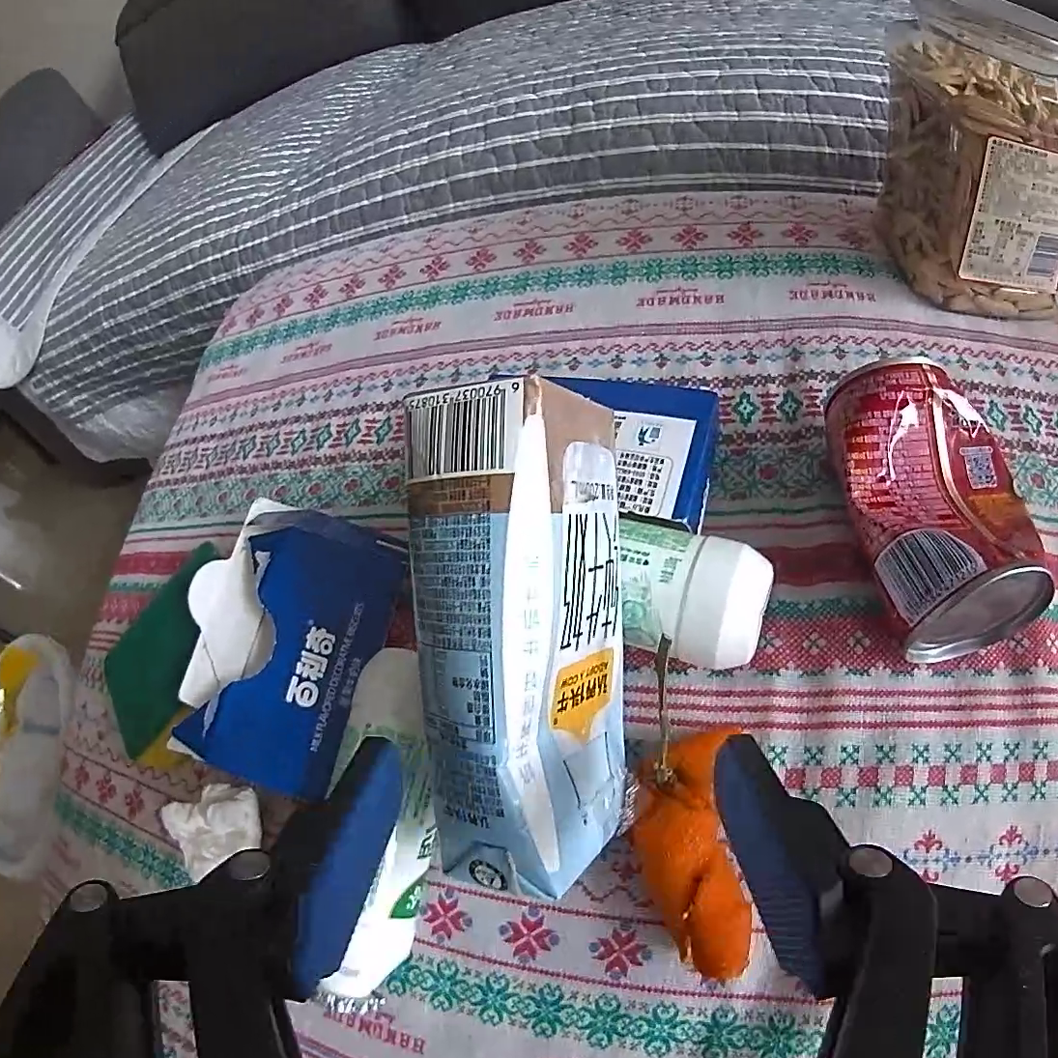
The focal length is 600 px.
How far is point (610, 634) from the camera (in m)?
0.135
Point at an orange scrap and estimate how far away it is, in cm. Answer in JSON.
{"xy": [676, 837], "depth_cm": 14.6}
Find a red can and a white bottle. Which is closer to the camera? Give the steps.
Red can: pixel (950, 540), depth ≈ 12.9 cm
White bottle: pixel (692, 588), depth ≈ 15.5 cm
Comparison: 12.9 < 15.5
Closer: red can
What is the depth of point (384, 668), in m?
0.171
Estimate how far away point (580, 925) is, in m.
0.158
